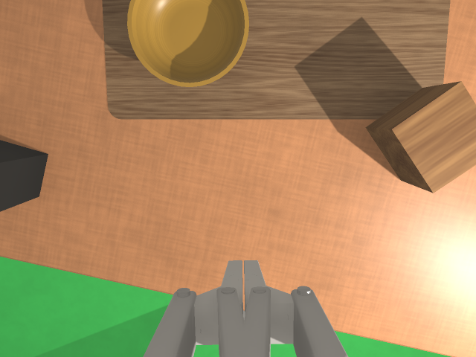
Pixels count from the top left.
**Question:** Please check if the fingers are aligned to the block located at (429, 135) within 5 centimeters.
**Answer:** no

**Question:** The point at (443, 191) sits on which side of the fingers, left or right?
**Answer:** right

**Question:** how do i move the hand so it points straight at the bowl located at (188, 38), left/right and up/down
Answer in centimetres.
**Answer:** left: 4.0 centimeters; up: 12.9 centimeters

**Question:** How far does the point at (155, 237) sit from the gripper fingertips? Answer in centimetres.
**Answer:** ~16.0 centimeters

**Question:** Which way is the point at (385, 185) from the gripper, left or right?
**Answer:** right

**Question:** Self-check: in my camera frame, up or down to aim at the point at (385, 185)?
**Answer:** up

